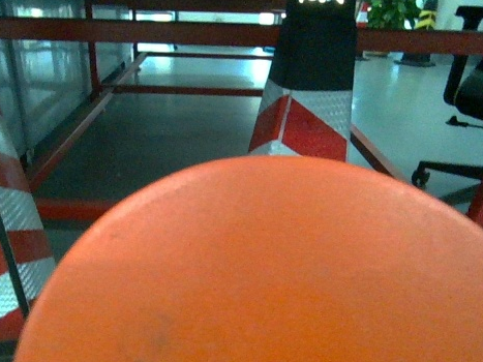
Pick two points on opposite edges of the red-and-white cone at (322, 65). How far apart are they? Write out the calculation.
Real size ≈ 11.5 cm
Endpoints: (273, 62), (353, 68)
Size in the image = √((353 - 273)² + (68 - 62)²) = 80 px
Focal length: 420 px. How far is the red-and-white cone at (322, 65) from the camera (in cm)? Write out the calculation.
Depth = focal length × real size / size in the image = 420 × 11.5 / 80 = 60.4 cm
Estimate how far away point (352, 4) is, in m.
0.559
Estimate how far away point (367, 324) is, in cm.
7.3
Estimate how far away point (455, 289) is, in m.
0.075
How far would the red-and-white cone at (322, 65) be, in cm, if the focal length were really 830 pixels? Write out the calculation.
Depth = focal length × real size / size in the image = 830 × 11.5 / 80 = 119.3 cm
